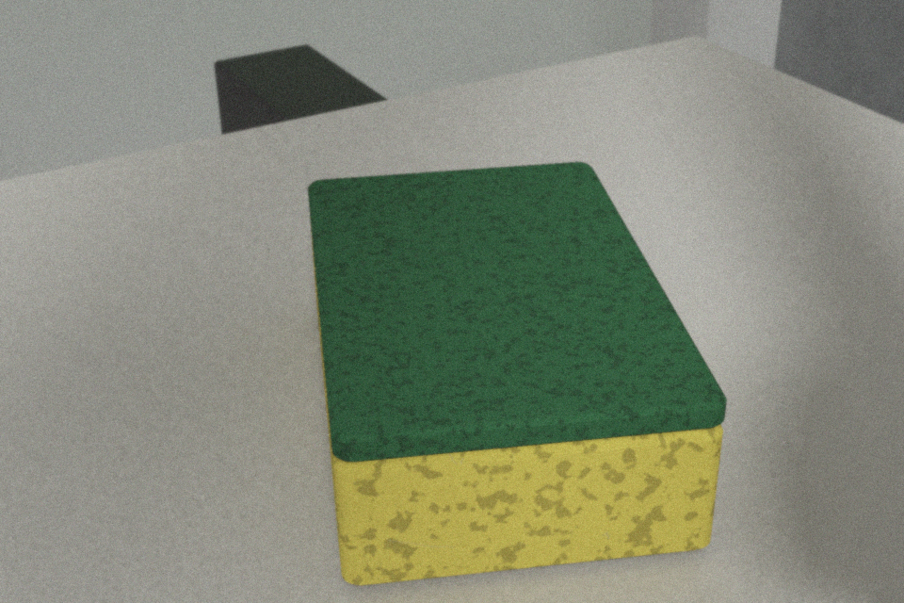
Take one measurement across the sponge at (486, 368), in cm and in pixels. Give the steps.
Physical size: about 7.4 cm
Edge pixels: (324, 384), (698, 349)
Apparent size = sqrt((698 - 324)^2 + (384 - 349)^2) = 376 px
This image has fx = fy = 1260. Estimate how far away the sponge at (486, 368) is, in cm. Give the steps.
Depth = focal length * physical size / apparent size = 1260 * 7.4 / 376 = 24.8 cm
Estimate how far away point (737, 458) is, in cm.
27.9
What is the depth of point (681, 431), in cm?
23.6
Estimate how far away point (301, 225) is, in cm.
38.2
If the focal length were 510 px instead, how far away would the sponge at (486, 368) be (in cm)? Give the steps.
Depth = focal length * physical size / apparent size = 510 * 7.4 / 376 = 10.0 cm
